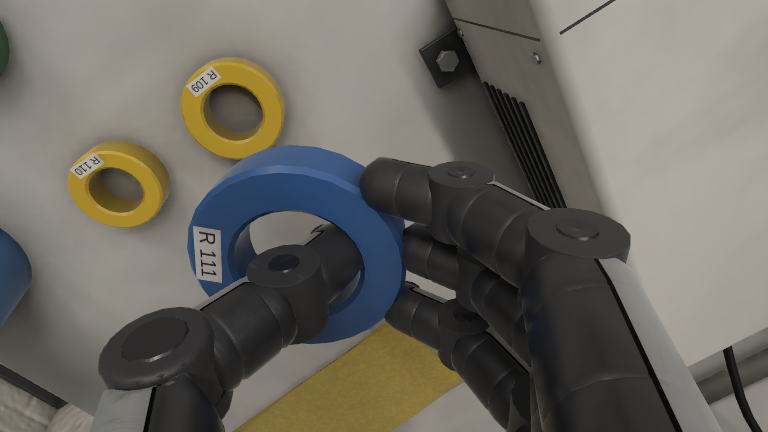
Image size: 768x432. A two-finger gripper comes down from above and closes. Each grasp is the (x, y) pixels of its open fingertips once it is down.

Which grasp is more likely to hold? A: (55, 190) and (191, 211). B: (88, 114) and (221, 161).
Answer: A

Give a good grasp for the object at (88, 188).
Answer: [[69, 142], [176, 214]]

